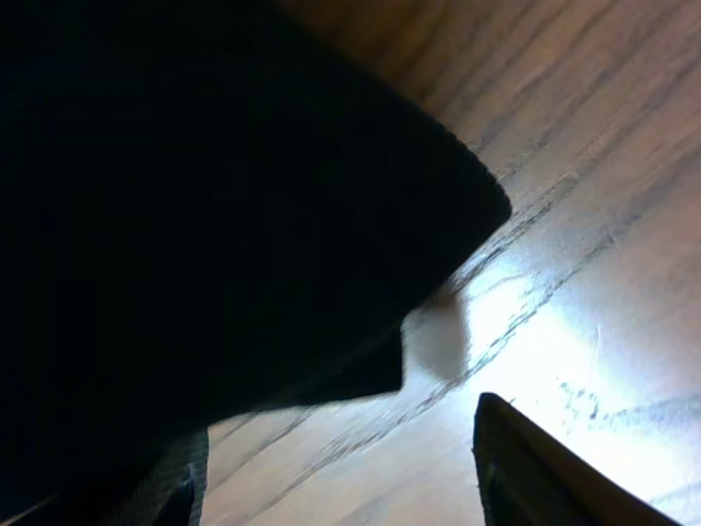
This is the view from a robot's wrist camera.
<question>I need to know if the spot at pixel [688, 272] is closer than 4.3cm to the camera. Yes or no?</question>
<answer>No.</answer>
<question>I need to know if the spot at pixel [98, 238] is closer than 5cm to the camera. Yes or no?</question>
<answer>No.</answer>
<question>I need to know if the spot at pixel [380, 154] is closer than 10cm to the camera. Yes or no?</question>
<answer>Yes.</answer>
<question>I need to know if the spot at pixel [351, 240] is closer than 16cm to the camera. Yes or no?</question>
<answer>Yes.</answer>
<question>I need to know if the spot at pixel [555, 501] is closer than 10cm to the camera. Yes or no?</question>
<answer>Yes.</answer>
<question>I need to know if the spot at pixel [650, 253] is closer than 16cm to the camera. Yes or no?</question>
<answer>Yes.</answer>
